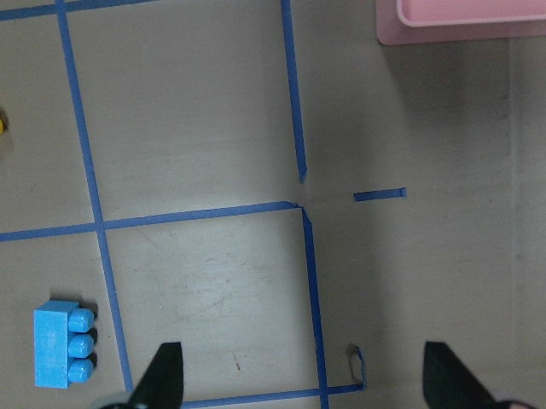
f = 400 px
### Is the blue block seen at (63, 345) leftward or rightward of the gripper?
Left!

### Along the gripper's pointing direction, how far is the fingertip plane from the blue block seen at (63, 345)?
Around 10.8in to go.

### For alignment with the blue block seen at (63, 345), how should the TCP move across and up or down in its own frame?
It's 10.1in left and 5.3in down in the gripper's frame.

